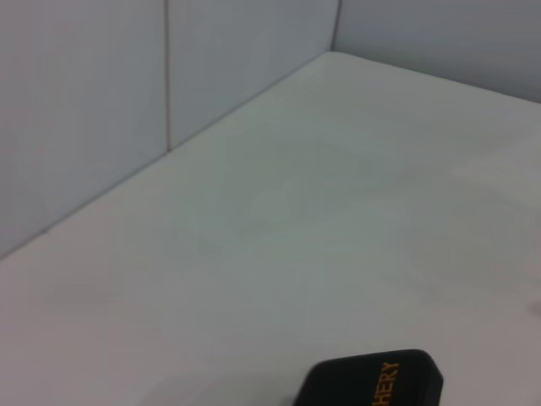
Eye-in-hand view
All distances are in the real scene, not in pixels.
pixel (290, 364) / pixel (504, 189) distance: 29.6 cm
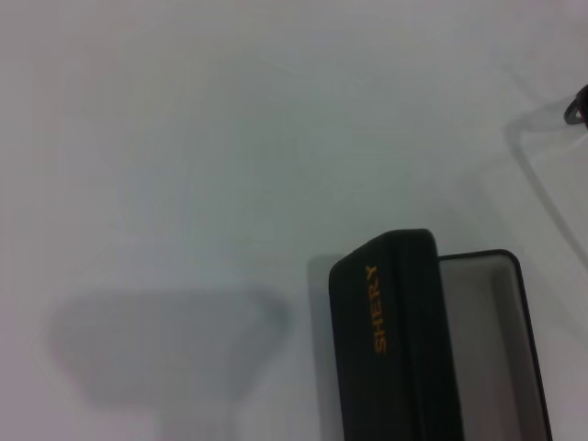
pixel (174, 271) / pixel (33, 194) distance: 8.3 cm
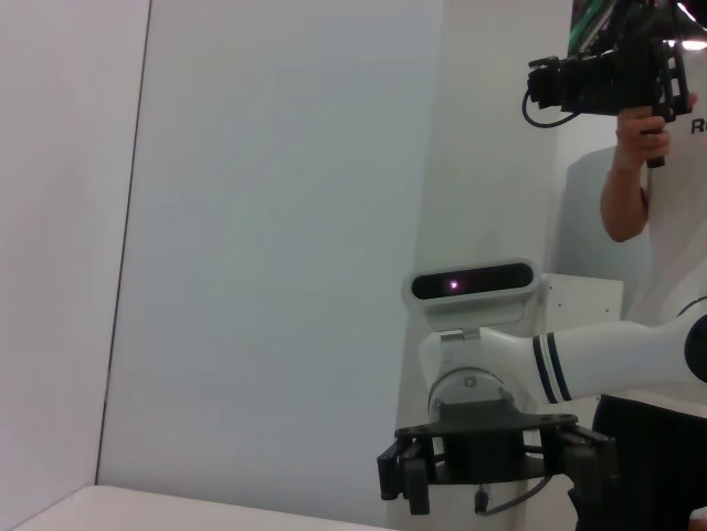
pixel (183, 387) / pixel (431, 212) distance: 110.9 cm
